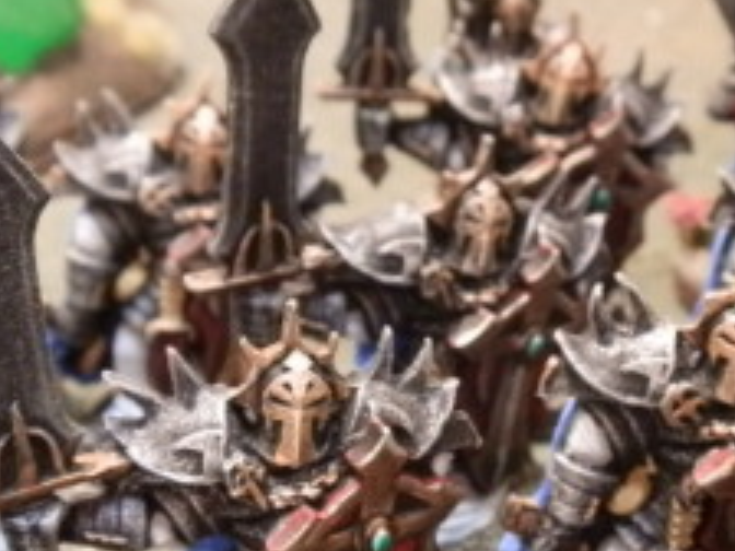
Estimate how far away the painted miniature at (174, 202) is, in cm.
16.1
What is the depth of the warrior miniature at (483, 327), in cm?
14.0
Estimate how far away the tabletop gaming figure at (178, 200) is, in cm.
16.1
